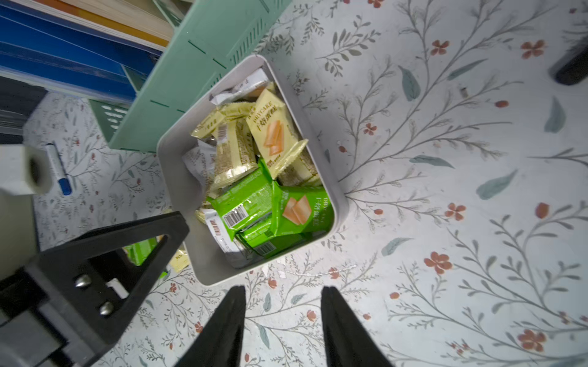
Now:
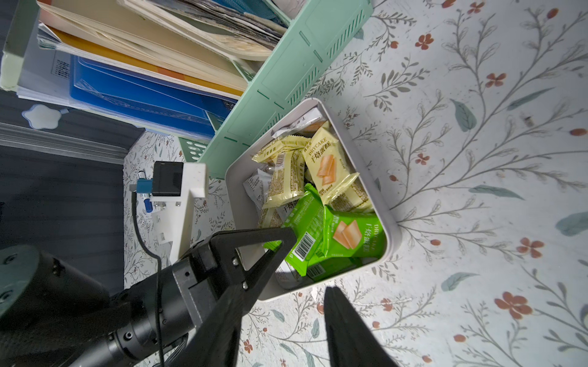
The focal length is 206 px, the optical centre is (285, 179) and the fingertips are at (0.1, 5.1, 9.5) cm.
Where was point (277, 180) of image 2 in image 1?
[222, 155]
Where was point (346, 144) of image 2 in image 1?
[295, 112]
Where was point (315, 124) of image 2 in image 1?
[260, 89]
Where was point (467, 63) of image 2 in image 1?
[415, 27]
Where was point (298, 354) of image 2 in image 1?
[251, 328]
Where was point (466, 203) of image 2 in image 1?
[406, 173]
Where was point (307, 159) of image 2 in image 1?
[252, 128]
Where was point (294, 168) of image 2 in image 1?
[241, 139]
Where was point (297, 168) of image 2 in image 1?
[244, 138]
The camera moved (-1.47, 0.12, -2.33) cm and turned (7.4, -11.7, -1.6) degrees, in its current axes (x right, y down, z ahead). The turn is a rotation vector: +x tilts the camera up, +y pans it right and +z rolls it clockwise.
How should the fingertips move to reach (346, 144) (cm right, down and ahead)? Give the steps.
Match in image 1: (295, 112)
Lens distortion: small
With the camera's turn undone = (295, 112) rotated by (-7.4, 11.7, 1.6) degrees = (339, 140)
Disparity in x = 339 - 346 = -7 px, too small to triangulate
Estimated depth: about 22.5 cm
Right of the camera: about 6.8 cm
Down from the camera: about -3.6 cm
From the fingertips = (right, down, depth) - fingertips = (6.8, -3.6, 22.5) - (0.1, 5.1, 9.5) = (6.7, -8.7, 13.0) cm
If I closed now, would that point be between the fingertips? no
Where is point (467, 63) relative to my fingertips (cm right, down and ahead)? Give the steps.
Match in image 1: (415, 27)
Lens distortion: small
With the camera's turn undone = (415, 27) rotated by (-7.4, 11.7, 1.6) degrees = (472, 49)
Disparity in y = 49 - 63 = -14 px
Pixels from centre = 49 - 179 = -130 px
Depth = (focal length * move down - pixels from centre * move ahead) / disparity = (206 * 0.12 - (-130) * (-2.33)) / (-14) = (24.72 - 302.9) / (-14) = -278.18 / (-14) = 19.9 cm
Right of the camera: about 17.7 cm
Down from the camera: about -10.5 cm
From the fingertips = (right, down, depth) - fingertips = (17.7, -10.5, 19.9) - (0.1, 5.1, 9.5) = (17.6, -15.6, 10.4) cm
If I closed now, would that point be between the fingertips? no
